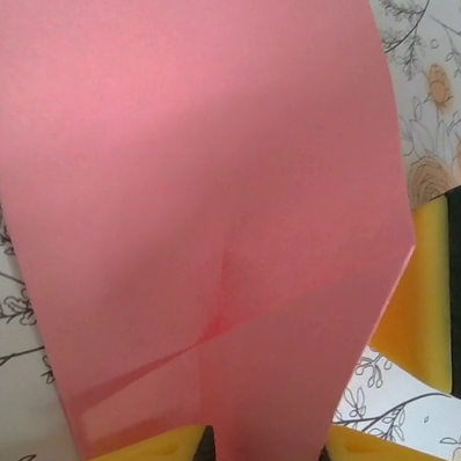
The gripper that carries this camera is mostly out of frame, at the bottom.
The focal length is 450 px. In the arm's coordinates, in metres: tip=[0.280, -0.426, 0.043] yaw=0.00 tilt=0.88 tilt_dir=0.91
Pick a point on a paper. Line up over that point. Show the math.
Paper: pixel (192, 174)
Spot straight below the gripper: (262, 443)
Offset right in the image ~ -0.007 m
Offset up in the image ~ 0.065 m
Image right, in the arm's axes = (cos(yaw), sin(yaw)) = (cos(0.00), sin(0.00)) = (1.000, 0.000)
Image up, in the arm's axes = (-sin(yaw), cos(yaw)) = (0.000, 1.000)
Move = offset right * image right + offset up * image up = -0.007 * (1.000, 0.000) + 0.065 * (0.000, 1.000) = (-0.007, 0.065) m
Target = tip + move = (0.280, -0.426) + (-0.007, 0.065) = (0.273, -0.361) m
Distance to move = sqrt((-0.007)**2 + 0.065**2) = 0.065 m
Lined up already (within 0.02 m)? 0.065 >= 0.02, so no
